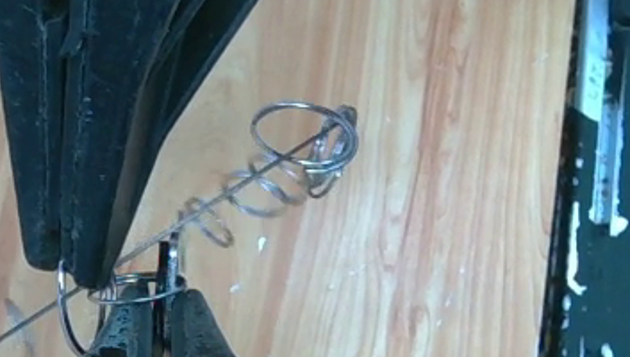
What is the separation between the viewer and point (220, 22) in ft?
0.46

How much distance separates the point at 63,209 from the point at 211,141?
288mm

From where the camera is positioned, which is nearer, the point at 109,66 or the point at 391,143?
the point at 109,66

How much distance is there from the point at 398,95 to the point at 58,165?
31.9 cm

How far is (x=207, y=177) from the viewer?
1.299 ft

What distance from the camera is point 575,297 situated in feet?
1.30

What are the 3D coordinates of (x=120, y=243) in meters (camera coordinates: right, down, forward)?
(-0.032, 0.011, 0.122)

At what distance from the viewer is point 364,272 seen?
0.39m

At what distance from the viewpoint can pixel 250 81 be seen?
1.352 feet

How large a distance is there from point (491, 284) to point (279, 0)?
7.23 inches

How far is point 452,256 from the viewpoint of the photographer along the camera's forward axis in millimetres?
396

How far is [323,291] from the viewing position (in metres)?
0.39

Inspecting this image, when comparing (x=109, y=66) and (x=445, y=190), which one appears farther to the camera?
(x=445, y=190)

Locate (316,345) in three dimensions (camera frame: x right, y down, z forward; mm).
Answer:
(0, 81, 378)

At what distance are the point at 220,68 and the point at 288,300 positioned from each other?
128mm

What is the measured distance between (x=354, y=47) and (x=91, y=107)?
12.89 inches

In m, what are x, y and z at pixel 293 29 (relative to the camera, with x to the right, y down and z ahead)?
(-0.013, -0.079, 0.422)

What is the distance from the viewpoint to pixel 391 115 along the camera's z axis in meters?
0.41

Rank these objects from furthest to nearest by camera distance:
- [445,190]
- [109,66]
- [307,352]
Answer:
1. [445,190]
2. [307,352]
3. [109,66]

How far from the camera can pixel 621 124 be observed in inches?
16.61

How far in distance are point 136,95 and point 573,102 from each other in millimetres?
361

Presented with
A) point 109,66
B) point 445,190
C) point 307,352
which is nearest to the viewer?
point 109,66

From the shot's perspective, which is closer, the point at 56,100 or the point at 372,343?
the point at 56,100
